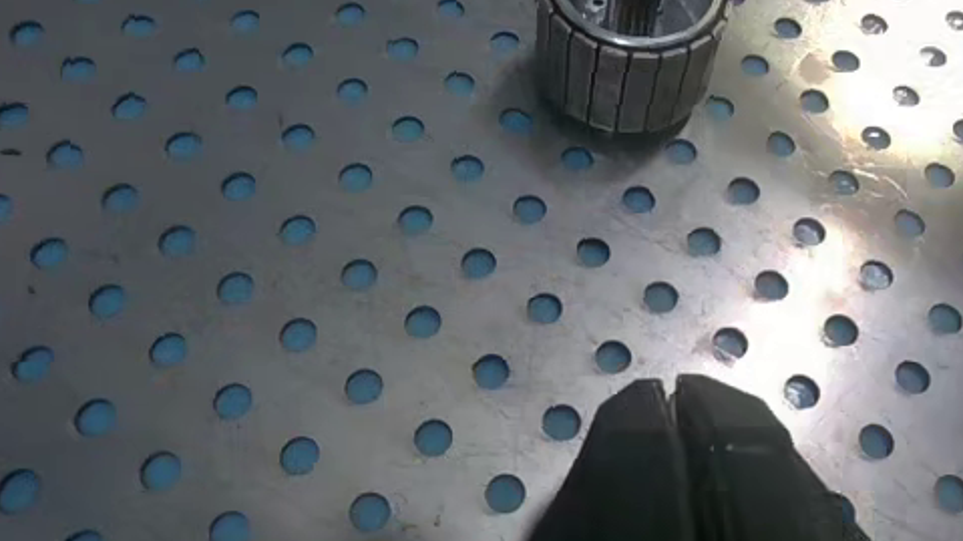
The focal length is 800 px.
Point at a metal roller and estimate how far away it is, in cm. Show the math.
Position in the image: (630, 27)
Opposite edges: (537, 27), (724, 27)
Size in pixels = 724 − 537 = 187 px
Actual size ≈ 3.4 cm
Depth = focal length × actual size / size in pixels = 800 × 3.4 / 187 = 14.5 cm
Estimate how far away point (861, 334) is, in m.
0.140
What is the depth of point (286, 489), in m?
0.119
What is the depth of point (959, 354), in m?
0.139
